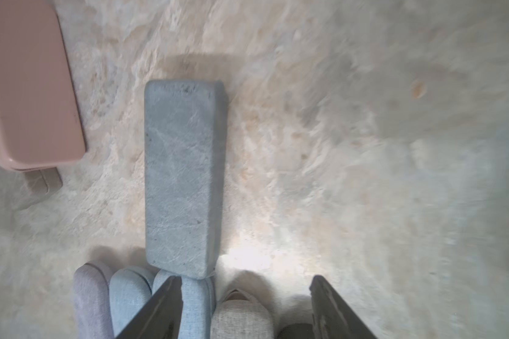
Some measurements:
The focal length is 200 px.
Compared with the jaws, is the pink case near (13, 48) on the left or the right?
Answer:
Left, as far as I can tell.
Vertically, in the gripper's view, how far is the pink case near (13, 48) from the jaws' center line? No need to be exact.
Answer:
Looks like 94 mm up.
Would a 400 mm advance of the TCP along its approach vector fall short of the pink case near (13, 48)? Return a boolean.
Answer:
false
